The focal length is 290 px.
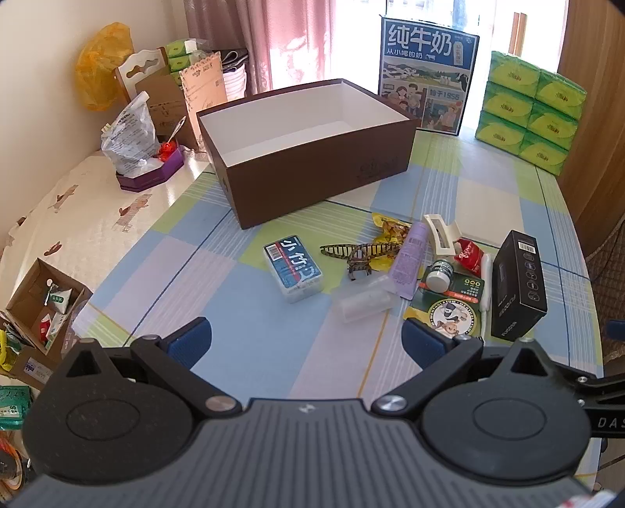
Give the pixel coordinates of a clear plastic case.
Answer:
(365, 303)

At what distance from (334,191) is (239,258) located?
19.7 cm

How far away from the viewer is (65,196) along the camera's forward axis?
41.54 inches

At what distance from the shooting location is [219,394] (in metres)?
0.064

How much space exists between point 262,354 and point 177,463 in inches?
11.51

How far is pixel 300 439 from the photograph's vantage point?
4.9cm

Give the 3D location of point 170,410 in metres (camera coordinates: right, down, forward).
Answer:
(-0.031, 0.036, 0.053)

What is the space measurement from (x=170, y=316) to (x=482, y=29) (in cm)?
190.7

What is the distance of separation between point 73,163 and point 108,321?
58.76 inches

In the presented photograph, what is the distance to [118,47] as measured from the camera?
100.0 centimetres

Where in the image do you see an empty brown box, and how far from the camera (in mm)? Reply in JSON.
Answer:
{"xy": [313, 172], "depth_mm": 436}

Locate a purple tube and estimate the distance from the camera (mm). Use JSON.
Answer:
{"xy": [410, 260], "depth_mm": 372}

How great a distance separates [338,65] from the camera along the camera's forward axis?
1.432 metres

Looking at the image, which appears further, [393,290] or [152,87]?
[152,87]

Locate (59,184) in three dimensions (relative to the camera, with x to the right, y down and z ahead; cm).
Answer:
(-135.2, -35.2, 113.8)

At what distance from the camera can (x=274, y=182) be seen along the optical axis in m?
0.414

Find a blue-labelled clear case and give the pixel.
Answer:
[293,268]

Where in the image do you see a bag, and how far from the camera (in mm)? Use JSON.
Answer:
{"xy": [145, 156], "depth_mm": 1064}

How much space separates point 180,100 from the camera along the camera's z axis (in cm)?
105.9

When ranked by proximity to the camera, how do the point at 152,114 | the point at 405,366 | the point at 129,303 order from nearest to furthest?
the point at 405,366 → the point at 129,303 → the point at 152,114

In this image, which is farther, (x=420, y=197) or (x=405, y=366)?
(x=420, y=197)

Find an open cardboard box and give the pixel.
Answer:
(43, 301)

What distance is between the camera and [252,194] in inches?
16.15
